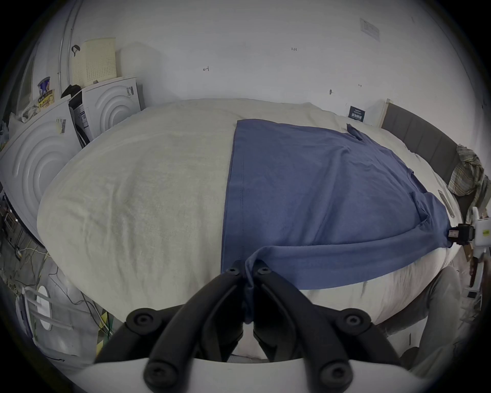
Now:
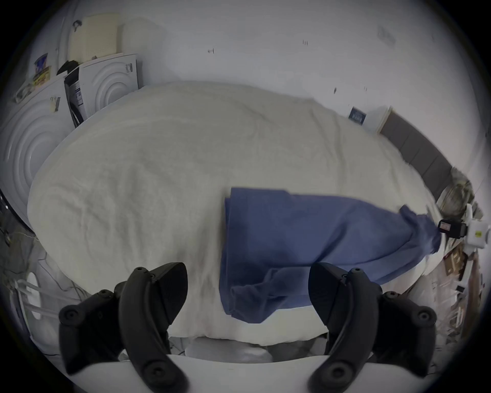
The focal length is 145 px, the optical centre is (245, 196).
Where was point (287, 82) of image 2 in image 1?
[282, 90]
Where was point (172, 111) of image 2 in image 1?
[170, 127]
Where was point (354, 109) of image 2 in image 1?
[352, 108]
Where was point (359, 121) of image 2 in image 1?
[359, 119]
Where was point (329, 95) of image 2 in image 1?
[325, 97]
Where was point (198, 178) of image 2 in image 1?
[189, 182]
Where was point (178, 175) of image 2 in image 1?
[171, 181]
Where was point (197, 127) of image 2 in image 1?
[192, 139]
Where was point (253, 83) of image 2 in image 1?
[249, 96]
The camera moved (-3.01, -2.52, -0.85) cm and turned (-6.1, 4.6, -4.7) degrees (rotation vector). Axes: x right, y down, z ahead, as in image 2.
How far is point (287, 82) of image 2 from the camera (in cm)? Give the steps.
In image 1: (282, 90)
Lens distortion: too large to triangulate
Estimated depth ≈ 83.3 cm
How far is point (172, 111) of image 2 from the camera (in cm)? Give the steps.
In image 1: (170, 127)
Lens distortion: too large to triangulate
Estimated depth ≈ 35.8 cm
